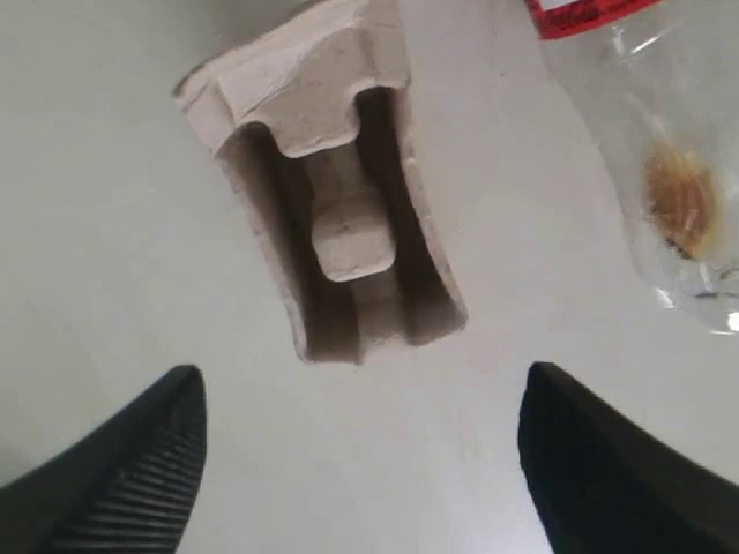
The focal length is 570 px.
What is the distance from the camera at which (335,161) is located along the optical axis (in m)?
0.20

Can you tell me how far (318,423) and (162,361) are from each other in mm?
79

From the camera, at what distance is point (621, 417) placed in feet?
0.31

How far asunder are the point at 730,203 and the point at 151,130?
0.778 feet

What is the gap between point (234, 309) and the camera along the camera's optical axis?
254mm

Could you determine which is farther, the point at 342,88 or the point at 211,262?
the point at 211,262

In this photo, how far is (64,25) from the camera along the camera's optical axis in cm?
20.8

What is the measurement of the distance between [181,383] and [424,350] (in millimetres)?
174

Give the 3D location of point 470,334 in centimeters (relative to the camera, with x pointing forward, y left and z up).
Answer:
(26.2, -4.7, -3.7)

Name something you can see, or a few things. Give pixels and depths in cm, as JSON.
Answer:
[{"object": "red-label bottle", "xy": [674, 174], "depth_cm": 23.4}]

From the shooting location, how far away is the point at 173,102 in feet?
0.72

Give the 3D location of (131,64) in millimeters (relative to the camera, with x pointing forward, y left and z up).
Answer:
(213, 88, 70)

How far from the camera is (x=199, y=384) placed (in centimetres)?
11.0

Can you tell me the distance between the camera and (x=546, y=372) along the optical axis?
0.11 m

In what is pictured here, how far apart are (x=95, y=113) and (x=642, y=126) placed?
213 millimetres

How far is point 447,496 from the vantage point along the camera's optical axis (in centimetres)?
29.9

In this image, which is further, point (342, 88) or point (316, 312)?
point (316, 312)

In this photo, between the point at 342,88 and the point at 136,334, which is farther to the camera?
the point at 136,334
